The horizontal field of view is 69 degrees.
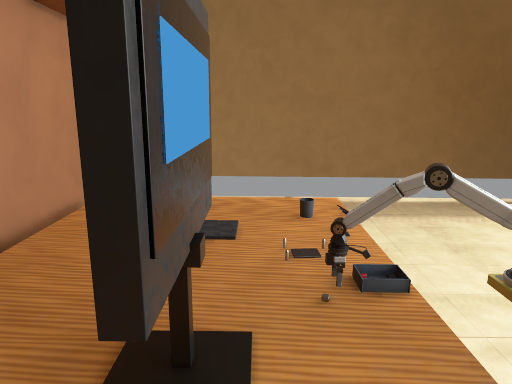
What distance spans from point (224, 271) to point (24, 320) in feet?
2.34

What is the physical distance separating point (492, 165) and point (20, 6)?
29.587 ft

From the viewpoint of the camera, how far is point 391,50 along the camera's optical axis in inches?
303.62

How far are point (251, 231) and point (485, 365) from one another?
1662 millimetres

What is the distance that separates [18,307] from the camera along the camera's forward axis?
4.122 feet

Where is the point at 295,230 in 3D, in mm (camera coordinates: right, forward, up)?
(221, 2067, -215)

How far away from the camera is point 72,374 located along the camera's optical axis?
3.101ft

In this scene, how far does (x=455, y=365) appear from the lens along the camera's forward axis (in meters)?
0.99

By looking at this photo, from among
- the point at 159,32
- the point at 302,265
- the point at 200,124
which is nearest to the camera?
the point at 159,32

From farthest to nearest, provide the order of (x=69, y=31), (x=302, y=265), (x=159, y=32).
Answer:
(x=302, y=265), (x=159, y=32), (x=69, y=31)

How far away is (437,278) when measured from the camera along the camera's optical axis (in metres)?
3.40

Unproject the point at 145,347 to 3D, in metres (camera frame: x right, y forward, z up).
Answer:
(-0.308, 1.030, -0.433)

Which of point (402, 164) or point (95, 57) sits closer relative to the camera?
point (95, 57)

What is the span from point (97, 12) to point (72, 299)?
115.7 centimetres

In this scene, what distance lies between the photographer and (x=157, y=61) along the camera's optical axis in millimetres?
545

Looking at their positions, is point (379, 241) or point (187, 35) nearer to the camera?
point (187, 35)

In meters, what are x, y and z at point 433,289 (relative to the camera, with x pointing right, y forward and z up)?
(1.531, 3.188, -0.841)

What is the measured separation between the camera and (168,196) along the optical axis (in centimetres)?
61.9

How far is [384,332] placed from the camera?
3.718ft

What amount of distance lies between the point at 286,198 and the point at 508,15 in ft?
25.45

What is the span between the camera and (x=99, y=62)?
445 mm

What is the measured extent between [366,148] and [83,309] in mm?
7677

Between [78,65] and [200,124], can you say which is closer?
[78,65]
